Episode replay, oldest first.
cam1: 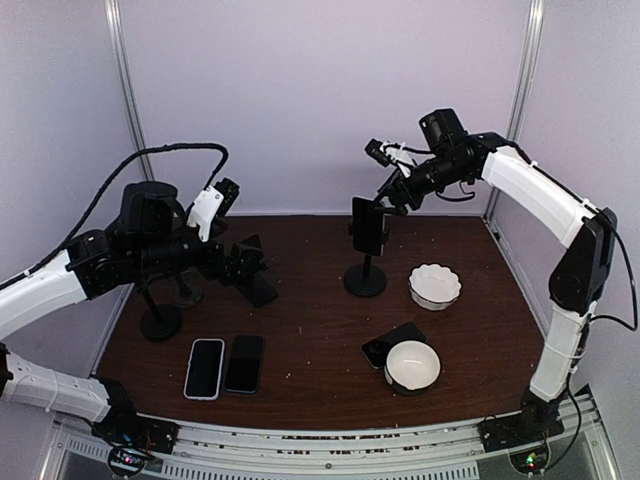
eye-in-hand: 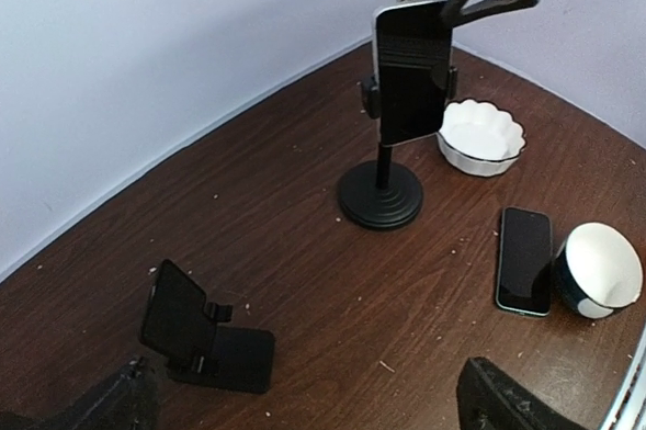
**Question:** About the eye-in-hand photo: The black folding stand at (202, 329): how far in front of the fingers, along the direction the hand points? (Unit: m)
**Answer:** 0.154

